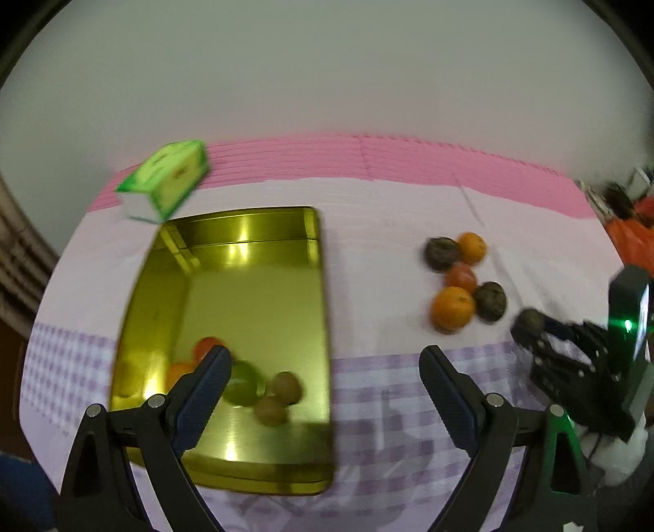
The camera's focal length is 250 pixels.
quick check: the point at <324, 286> or the point at <527, 295> closer to cam?
point at <324, 286>
quick check: the point at <237, 158> or the point at <408, 262> closer to cam?
point at <408, 262>
quick check: the point at <147, 389> or the point at <204, 235> closer to cam?
point at <147, 389>
Roughly how far is the point at <237, 158> from the point at <204, 235> in the actual scene in millimeters?
205
